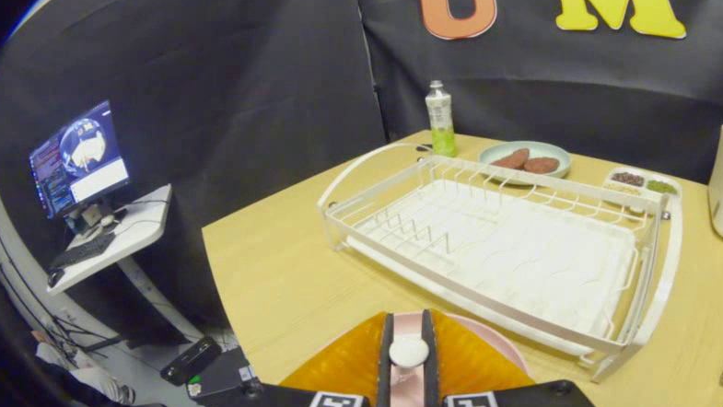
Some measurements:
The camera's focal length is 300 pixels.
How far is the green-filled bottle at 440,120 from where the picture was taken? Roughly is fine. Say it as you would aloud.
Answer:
sixty-four centimetres
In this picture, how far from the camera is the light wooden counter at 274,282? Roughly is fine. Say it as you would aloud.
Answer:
forty centimetres
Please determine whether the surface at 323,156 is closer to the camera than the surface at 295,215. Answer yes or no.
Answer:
no
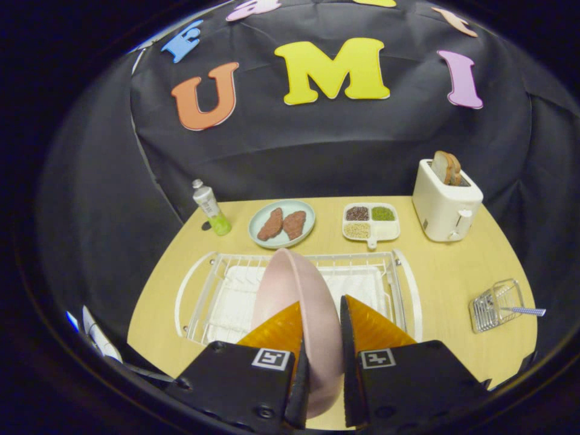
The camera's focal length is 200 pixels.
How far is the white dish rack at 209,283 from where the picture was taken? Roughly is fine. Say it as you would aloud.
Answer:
forty-one centimetres
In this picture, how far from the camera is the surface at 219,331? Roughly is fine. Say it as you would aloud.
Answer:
thirty-four centimetres
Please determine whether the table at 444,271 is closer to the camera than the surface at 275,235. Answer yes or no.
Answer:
yes
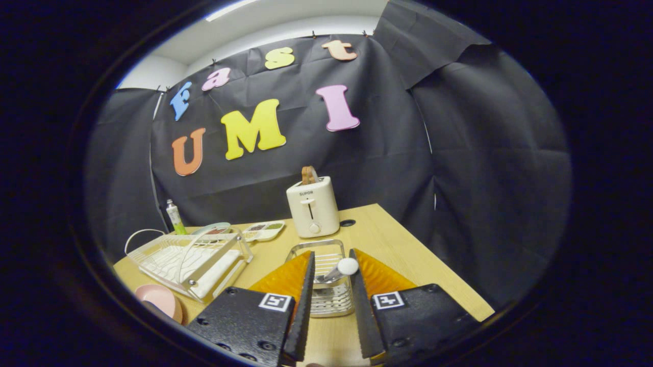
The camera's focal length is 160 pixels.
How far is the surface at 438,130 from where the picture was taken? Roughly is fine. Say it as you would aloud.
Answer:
sixty-one centimetres
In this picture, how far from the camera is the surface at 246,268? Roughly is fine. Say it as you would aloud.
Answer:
thirty centimetres
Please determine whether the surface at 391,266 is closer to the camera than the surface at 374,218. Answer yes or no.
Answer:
yes
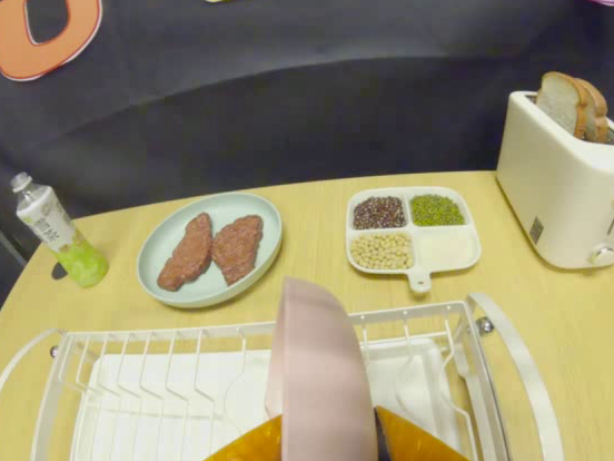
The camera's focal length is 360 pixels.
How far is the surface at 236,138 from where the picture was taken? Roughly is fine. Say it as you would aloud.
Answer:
fifty-nine centimetres
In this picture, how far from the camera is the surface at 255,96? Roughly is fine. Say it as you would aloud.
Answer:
fifty-four centimetres
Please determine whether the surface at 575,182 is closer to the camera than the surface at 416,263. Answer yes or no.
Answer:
yes
